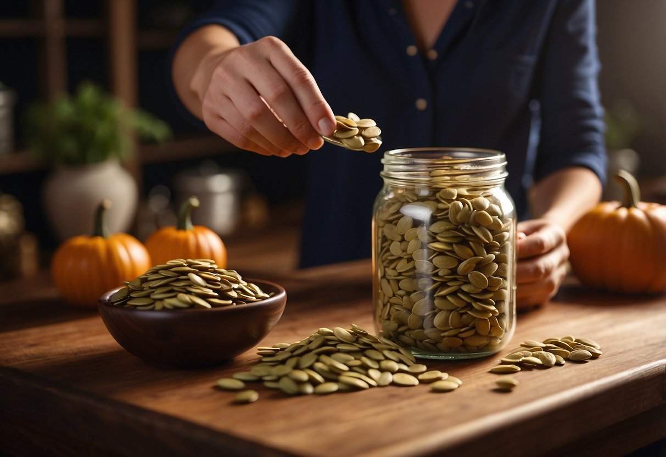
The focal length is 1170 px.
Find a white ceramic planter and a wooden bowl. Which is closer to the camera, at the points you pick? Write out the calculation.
White ceramic planter: pixel (87, 196), depth ≈ 202.4 cm
Wooden bowl: pixel (193, 329), depth ≈ 85.6 cm
Compare the depths: 85.6 < 202.4
Answer: wooden bowl
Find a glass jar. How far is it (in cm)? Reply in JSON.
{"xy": [444, 252], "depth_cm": 88.9}
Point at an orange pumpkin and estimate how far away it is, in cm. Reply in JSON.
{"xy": [97, 262], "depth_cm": 108.0}
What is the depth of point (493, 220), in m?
0.900
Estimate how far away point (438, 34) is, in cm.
132.1
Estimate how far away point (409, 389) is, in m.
0.847
